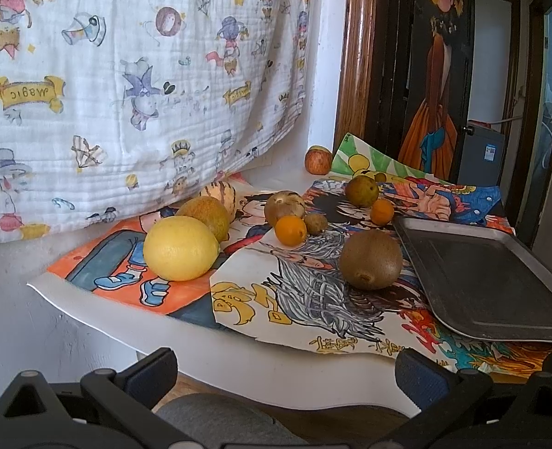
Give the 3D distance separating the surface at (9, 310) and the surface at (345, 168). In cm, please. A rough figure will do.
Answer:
73 cm
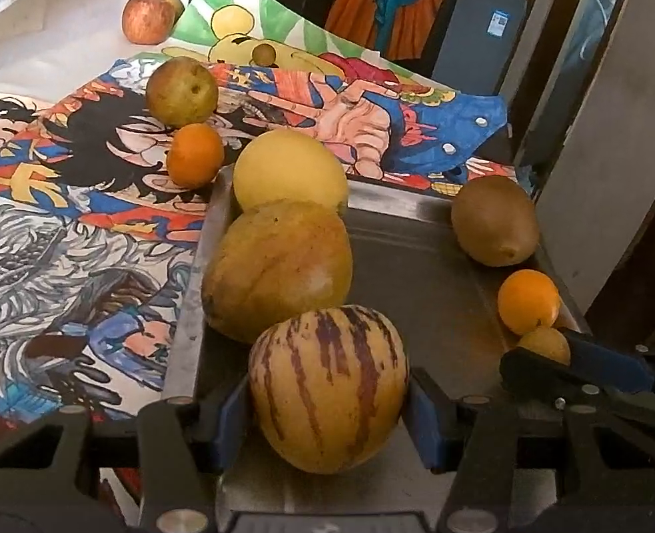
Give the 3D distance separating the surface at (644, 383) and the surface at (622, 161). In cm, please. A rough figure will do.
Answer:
126 cm
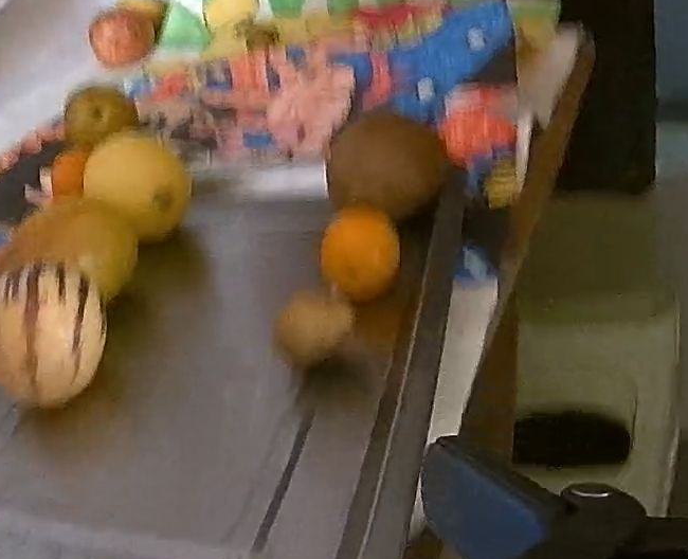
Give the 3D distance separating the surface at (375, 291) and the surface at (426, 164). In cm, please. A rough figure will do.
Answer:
7 cm
